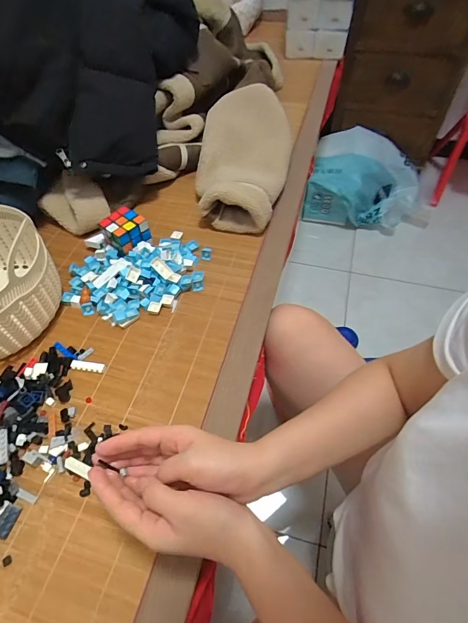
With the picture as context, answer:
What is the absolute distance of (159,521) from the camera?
0.297m

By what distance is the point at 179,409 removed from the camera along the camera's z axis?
1.496ft

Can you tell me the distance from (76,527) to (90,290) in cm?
33.1

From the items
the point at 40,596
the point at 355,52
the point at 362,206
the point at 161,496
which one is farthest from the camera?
the point at 362,206

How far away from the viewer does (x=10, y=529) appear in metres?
0.391

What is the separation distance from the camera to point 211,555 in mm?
294

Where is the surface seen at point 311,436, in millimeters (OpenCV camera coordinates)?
(76, 122, 349)

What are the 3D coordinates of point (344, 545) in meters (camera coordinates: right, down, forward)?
(0.140, 0.296, 0.450)

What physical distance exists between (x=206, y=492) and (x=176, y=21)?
2.961ft

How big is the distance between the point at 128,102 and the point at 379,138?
1063 millimetres

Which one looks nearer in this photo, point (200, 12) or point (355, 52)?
point (200, 12)

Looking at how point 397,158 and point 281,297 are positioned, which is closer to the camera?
point 281,297

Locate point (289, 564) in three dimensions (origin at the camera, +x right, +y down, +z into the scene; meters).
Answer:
(0.048, 0.219, 0.308)

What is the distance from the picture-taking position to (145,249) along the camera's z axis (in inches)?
23.90

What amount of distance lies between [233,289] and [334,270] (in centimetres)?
75.2

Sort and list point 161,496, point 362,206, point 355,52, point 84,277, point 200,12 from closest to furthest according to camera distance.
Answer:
point 161,496
point 84,277
point 200,12
point 355,52
point 362,206

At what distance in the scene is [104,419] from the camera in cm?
46.0

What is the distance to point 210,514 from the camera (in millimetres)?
294

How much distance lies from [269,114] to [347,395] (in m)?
0.671

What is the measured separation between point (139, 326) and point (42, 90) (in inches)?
16.48

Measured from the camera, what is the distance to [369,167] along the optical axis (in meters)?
1.333

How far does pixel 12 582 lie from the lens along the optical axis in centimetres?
36.3

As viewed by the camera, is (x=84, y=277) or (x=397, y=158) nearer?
(x=84, y=277)
